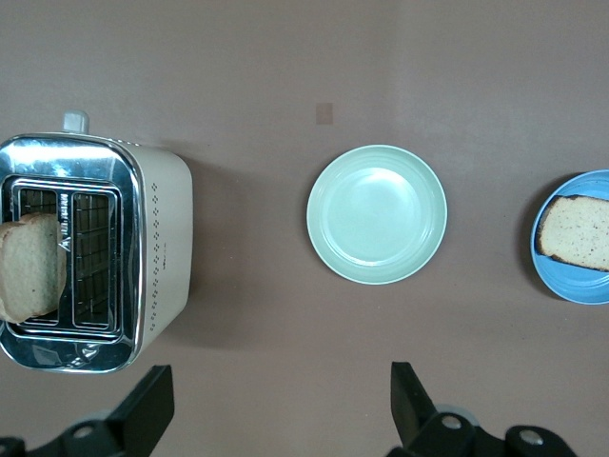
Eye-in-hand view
The plate at (377, 202) is roughly 20 cm across.
Between the plate at (377, 202) and the toaster, the one that lies farther from the camera is the plate.
